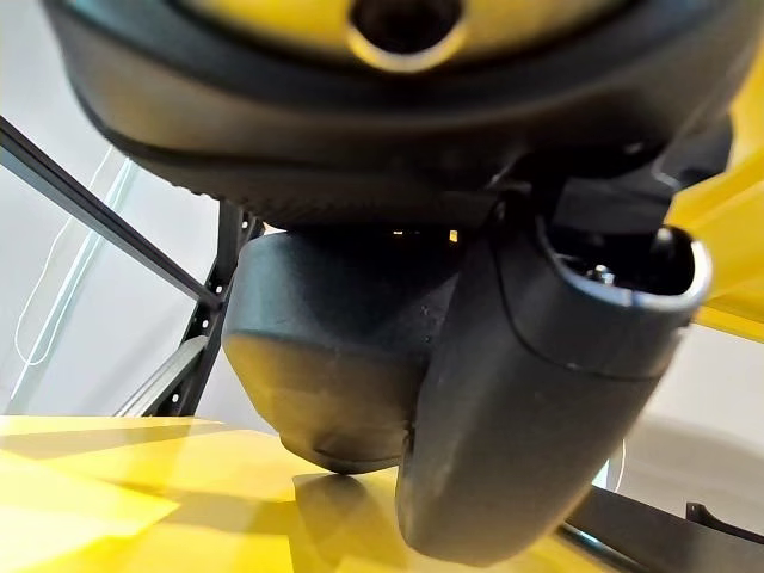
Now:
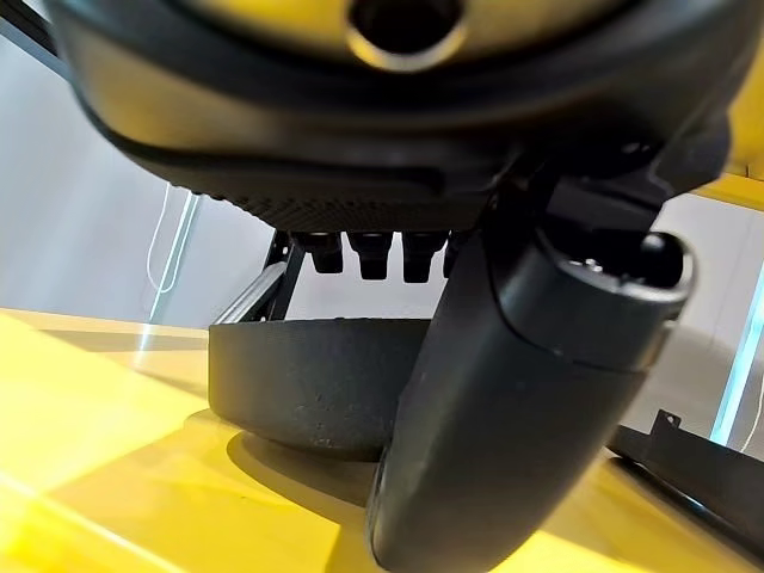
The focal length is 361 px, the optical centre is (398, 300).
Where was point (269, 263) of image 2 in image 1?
[187, 337]
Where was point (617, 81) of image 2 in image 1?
on the gripper
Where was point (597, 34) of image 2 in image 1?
on the gripper
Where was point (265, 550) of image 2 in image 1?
out of view
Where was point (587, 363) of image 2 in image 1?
on the gripper
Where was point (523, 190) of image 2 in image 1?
on the gripper
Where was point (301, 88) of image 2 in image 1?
on the gripper
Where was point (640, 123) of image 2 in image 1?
on the gripper
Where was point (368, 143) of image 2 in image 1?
on the gripper
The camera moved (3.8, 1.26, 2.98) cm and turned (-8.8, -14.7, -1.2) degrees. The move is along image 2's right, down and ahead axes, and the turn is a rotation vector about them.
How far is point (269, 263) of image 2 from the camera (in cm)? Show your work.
Same point in image 1: (187, 337)
Lens distortion: small
Without the rotation = (187, 337) rotated by (8.8, 14.7, 1.2) degrees = (298, 277)
Shift in x = 298 − 269 = 29 px
Pixels from centre = 298 − 398 = -100 px
Depth = (focal length × move right − pixels from centre × move ahead) / shift = (361 × 3.8 − (-100) × 2.98) / 29 = (1371.8 − (-298)) / 29 = 1669.8 / 29 = 57.6 cm
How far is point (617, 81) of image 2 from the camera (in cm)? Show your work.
Same point in image 1: it moves with the camera, so can't triangulate
Depth ≈ 4.2 cm
